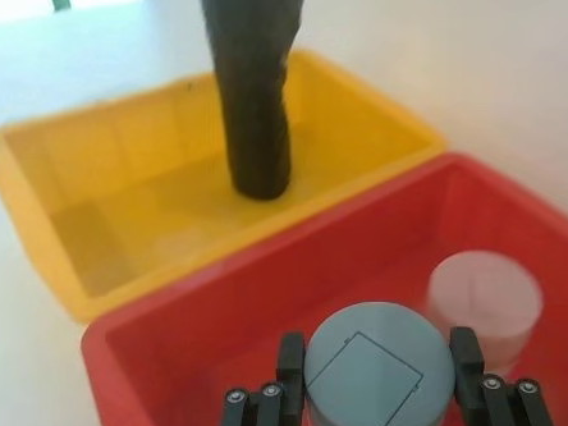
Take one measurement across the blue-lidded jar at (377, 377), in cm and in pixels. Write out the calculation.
Real size ≈ 4.6 cm
Edge pixels: (306, 381), (453, 373)
Apparent size = √((453 − 306)² + (381 − 373)²) = 147 px
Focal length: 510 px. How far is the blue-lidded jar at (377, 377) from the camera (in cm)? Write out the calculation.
Depth = focal length × real size / apparent size = 510 × 4.6 / 147 = 16.0 cm
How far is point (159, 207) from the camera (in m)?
0.373
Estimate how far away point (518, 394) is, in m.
0.143
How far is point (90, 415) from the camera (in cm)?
26.1
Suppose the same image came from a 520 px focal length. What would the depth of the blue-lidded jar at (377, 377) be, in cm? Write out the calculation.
Depth = focal length × real size / apparent size = 520 × 4.6 / 147 = 16.3 cm
